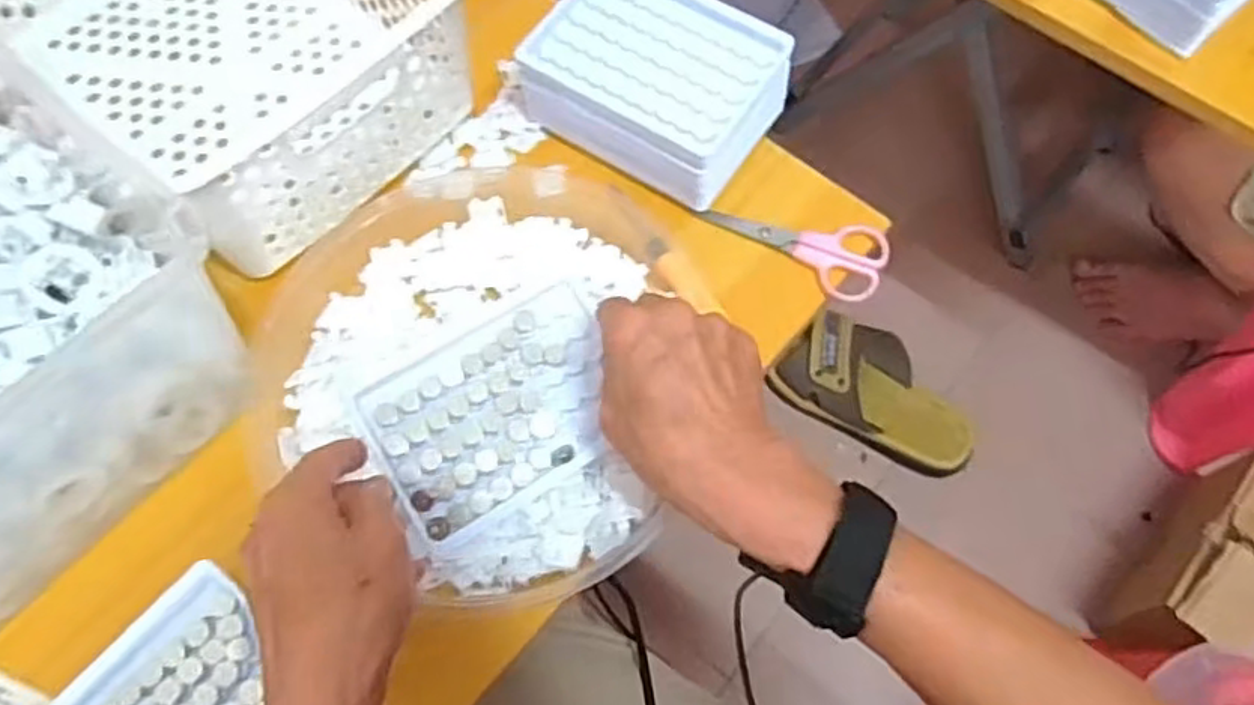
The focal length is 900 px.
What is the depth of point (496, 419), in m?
0.444
